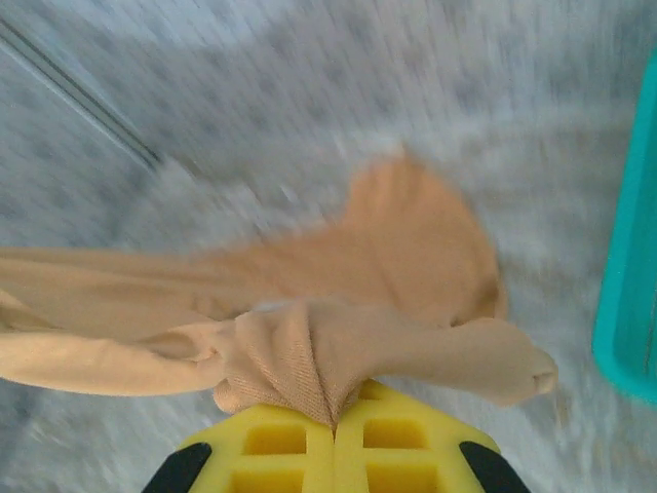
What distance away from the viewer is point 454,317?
428 millimetres

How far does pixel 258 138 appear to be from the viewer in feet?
2.402

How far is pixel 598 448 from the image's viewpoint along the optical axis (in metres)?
0.346

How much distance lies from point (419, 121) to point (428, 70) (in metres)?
0.085

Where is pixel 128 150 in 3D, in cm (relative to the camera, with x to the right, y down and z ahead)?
(-42.1, -20.2, 83.3)

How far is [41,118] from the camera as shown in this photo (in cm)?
68.4

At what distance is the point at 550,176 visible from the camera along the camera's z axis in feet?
1.580

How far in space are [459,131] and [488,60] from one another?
99 millimetres

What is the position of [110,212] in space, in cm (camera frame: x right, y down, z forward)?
(-44.5, -7.1, 80.8)

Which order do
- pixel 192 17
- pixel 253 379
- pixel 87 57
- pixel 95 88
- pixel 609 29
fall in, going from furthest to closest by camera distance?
pixel 95 88, pixel 87 57, pixel 192 17, pixel 609 29, pixel 253 379

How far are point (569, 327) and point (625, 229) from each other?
0.124 meters

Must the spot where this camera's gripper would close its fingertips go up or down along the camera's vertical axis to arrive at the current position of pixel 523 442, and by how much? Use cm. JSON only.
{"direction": "down", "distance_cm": 14.6}

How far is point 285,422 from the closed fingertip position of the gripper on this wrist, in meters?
0.024

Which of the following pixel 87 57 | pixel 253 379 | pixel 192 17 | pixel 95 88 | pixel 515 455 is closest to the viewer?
pixel 253 379

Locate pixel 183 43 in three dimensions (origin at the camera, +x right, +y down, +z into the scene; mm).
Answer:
(-216, -300, 586)

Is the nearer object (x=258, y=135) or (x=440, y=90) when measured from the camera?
(x=440, y=90)

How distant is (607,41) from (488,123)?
154mm

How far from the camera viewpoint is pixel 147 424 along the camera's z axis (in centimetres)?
53.4

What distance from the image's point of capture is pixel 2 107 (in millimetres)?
635

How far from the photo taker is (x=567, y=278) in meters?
0.420

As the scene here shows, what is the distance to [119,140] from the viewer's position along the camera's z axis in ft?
2.657

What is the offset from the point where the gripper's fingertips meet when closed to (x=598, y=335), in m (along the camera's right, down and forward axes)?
(0.199, 0.030, 0.202)

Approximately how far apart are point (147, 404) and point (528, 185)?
0.578 m

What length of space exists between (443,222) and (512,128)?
0.166m

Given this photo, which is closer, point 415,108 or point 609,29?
point 609,29

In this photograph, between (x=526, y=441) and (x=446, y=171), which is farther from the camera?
(x=446, y=171)

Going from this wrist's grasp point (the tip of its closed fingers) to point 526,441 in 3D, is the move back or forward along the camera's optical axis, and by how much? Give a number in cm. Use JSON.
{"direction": "forward", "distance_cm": 27.5}
